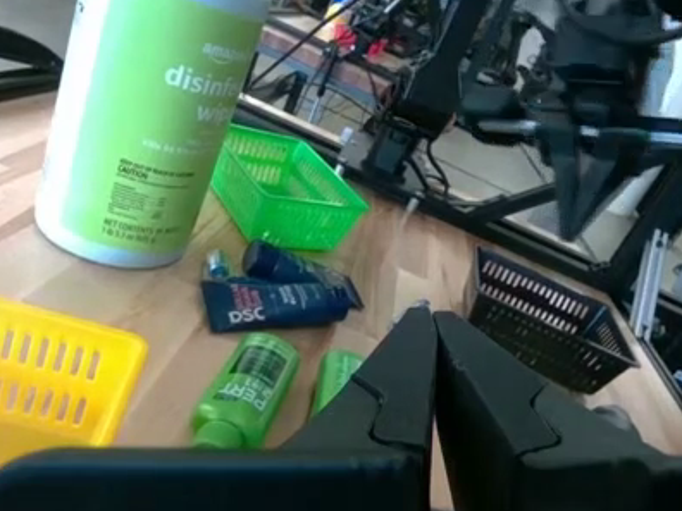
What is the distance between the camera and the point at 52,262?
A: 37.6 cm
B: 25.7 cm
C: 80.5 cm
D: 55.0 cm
A
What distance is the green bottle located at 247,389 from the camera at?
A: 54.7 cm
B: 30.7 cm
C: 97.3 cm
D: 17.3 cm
B
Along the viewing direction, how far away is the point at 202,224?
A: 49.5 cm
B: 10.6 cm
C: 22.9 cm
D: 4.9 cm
A
